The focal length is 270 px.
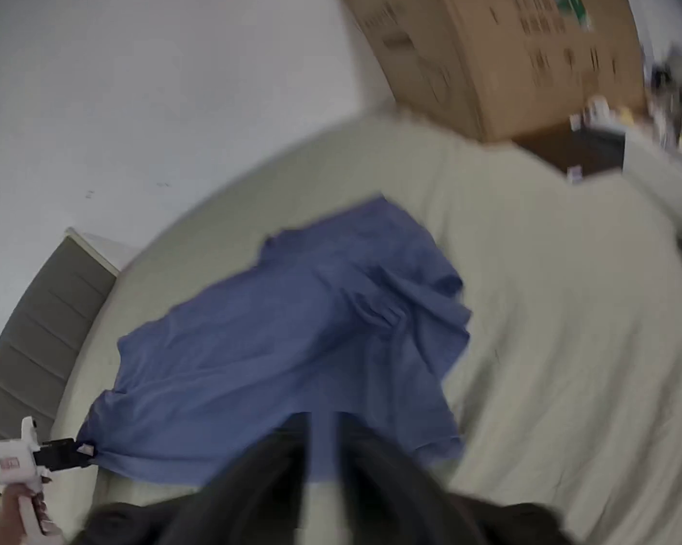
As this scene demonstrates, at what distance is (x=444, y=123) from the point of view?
501mm

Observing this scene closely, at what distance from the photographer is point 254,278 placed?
375mm

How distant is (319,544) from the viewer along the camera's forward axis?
136 mm

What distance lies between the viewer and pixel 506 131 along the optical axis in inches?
15.23

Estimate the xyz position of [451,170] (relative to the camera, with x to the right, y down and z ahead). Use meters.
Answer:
(0.166, -0.155, 0.377)

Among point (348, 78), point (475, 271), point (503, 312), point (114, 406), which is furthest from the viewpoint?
point (348, 78)

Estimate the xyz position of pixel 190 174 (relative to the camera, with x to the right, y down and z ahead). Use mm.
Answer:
(-570, -393, 921)

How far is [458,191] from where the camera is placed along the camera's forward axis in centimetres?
33.7

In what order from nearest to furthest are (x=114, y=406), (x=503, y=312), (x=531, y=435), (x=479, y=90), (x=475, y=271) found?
(x=531, y=435) → (x=503, y=312) → (x=475, y=271) → (x=114, y=406) → (x=479, y=90)

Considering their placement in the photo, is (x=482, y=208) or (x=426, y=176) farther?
(x=426, y=176)

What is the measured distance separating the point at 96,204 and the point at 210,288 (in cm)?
102.9

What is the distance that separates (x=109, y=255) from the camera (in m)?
1.054

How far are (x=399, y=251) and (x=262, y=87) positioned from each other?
0.828 metres

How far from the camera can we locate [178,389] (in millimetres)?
281

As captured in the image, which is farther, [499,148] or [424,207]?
[499,148]

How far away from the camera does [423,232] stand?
1.007ft

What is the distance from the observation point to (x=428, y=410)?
17.8 centimetres

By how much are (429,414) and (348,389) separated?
0.076 metres

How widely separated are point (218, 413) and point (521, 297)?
1.072ft

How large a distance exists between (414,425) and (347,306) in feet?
0.449

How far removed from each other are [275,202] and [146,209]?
81.0cm

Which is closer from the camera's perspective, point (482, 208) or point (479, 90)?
point (482, 208)

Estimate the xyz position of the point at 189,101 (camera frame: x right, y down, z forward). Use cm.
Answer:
(-49.9, -60.9, 74.1)
